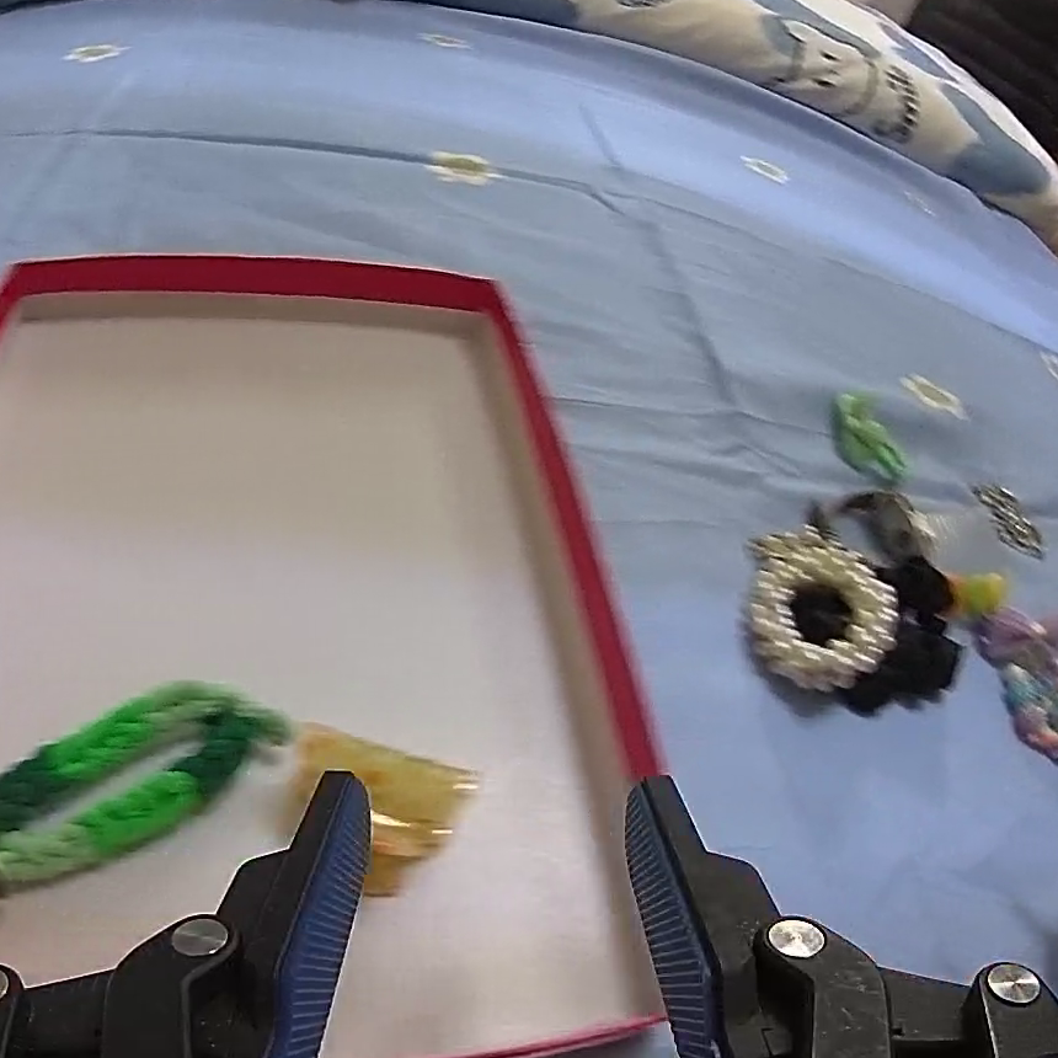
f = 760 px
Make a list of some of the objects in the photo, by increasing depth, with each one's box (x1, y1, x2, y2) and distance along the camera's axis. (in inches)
1. yellow plastic packet: [284, 723, 477, 896]; 6.7 in
2. silver brooch: [746, 528, 898, 691]; 10.1 in
3. black scrunchie: [812, 491, 962, 716]; 10.2 in
4. green hair tie: [833, 392, 908, 486]; 13.6 in
5. silver brooch: [972, 485, 1044, 559]; 14.7 in

